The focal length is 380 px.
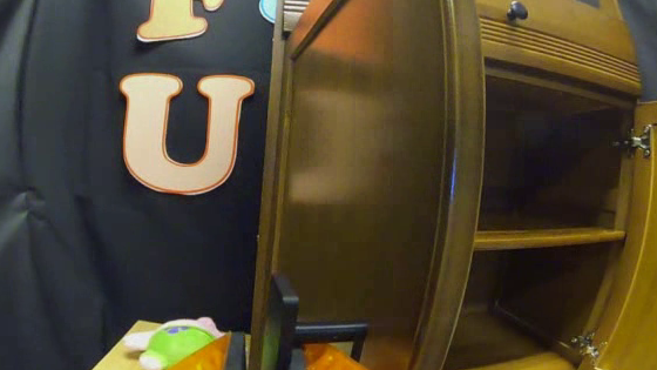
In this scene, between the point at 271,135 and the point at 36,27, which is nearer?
the point at 271,135

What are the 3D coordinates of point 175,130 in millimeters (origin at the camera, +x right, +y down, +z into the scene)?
(-374, -150, 857)

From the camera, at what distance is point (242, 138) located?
0.881 meters

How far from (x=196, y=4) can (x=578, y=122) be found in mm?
965

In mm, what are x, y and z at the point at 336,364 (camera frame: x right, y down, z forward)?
(6, 75, 124)

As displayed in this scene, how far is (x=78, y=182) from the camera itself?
83.9 centimetres

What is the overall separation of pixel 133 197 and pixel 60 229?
0.237m

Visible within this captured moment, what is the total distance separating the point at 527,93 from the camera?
49.1cm

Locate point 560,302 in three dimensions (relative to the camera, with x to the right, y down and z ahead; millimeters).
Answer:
(480, 269, 621)

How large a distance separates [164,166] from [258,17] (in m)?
0.500

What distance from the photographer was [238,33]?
33.83 inches

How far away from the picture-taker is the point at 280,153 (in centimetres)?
38.2

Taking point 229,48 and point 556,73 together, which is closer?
point 556,73

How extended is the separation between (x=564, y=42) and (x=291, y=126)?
418 mm

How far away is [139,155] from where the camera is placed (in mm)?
855

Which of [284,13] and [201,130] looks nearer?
[284,13]

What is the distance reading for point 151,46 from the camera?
0.835m

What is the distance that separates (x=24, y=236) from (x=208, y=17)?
813 millimetres

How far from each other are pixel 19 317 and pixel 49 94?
0.680m

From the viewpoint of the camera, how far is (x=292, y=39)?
362mm

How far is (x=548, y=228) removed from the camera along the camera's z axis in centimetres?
57.2
